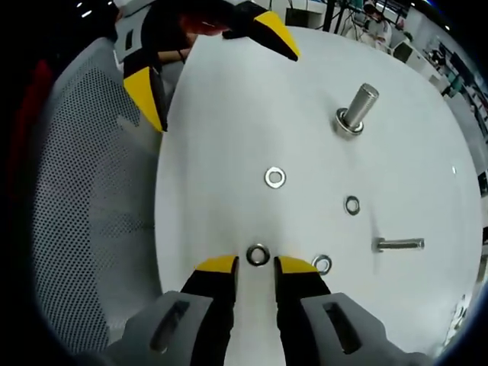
[INFO] the small washer at (258, 247)_width: 0.8 inches.
[INFO] depth at the small washer at (258, 247): 5.0 inches.
